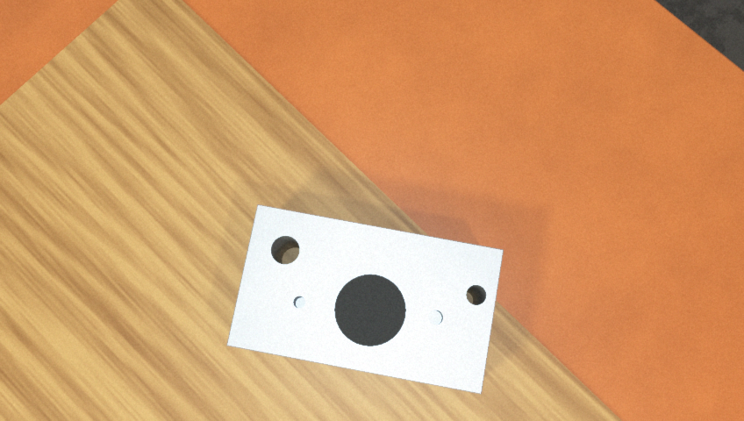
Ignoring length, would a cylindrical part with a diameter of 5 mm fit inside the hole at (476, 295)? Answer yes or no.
Yes

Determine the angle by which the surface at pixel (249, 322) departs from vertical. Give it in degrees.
90

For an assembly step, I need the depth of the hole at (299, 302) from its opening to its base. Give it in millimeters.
12

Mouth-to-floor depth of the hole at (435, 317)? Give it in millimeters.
8

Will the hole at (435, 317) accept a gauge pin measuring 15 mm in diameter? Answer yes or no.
No

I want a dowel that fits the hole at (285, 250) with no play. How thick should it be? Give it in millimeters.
14

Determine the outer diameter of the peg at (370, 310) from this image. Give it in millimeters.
34

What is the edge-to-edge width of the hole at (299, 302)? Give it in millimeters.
6

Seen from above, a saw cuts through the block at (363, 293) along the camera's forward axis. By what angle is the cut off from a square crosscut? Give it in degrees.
11

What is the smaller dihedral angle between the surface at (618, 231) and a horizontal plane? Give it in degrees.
0

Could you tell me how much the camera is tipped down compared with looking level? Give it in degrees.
80

